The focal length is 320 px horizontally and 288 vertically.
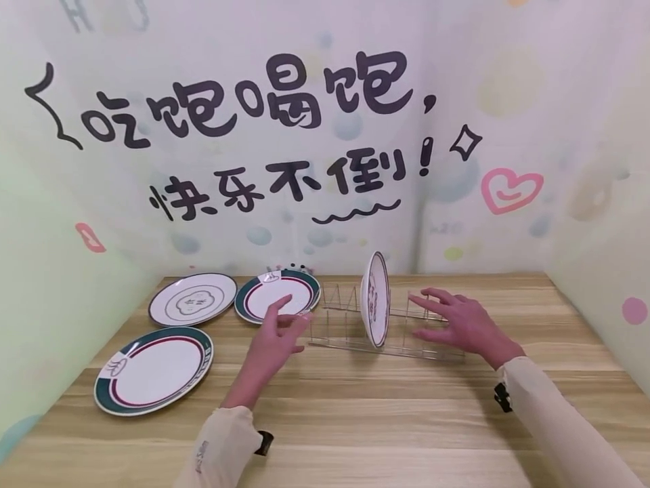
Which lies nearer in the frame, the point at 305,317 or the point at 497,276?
the point at 305,317

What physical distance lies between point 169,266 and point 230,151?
0.397m

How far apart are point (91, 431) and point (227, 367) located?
0.704ft

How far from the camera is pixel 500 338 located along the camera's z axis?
0.497 metres

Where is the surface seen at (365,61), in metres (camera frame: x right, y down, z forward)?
(0.068, -0.333, 0.532)

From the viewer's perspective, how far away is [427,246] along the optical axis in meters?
0.796

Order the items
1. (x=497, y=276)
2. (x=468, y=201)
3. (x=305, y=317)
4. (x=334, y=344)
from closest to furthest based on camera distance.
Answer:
1. (x=305, y=317)
2. (x=334, y=344)
3. (x=468, y=201)
4. (x=497, y=276)

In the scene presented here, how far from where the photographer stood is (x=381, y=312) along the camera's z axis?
662 millimetres

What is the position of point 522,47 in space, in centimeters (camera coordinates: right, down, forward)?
(33.2, -36.3, 52.5)

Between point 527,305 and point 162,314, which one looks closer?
point 527,305

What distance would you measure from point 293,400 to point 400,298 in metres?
0.338

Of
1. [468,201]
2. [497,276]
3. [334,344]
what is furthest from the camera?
[497,276]

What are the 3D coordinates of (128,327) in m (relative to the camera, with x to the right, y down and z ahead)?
(-0.429, 0.202, 0.735)

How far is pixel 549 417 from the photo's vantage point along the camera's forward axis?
378 millimetres

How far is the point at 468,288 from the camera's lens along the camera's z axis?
756 millimetres

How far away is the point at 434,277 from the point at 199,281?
61.5cm

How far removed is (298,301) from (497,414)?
1.467 feet

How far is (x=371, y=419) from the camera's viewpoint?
1.677 feet

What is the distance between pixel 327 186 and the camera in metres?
0.682

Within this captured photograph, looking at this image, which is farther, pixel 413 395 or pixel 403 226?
pixel 403 226

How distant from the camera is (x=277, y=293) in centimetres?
79.2

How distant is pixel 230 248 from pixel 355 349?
40.9 cm

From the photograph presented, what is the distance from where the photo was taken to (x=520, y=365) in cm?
43.9
